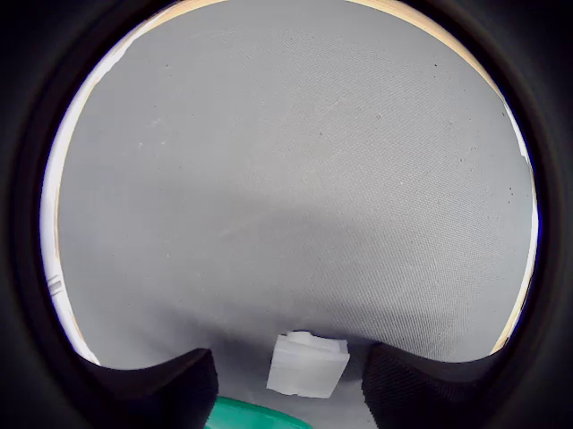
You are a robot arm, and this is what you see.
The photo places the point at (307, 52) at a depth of 3 inches.
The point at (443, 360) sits 3 inches from the camera.
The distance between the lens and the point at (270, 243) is 3 inches.
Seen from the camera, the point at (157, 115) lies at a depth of 3 inches.
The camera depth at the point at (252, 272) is 3 inches.
